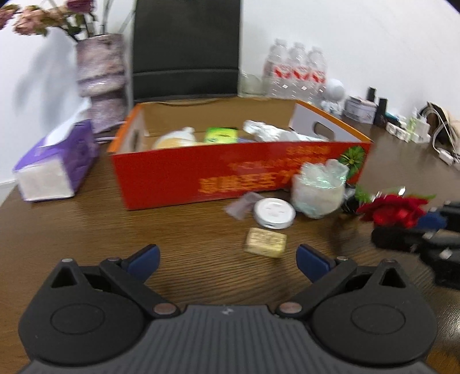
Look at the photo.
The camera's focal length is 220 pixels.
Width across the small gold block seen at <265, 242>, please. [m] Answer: 0.023
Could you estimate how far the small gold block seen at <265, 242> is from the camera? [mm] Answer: 184
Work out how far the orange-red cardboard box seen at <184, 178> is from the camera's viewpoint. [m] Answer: 0.216
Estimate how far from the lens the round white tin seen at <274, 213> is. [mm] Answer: 217
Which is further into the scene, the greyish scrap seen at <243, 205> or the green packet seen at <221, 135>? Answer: green packet
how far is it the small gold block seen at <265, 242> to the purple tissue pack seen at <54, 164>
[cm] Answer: 26.5
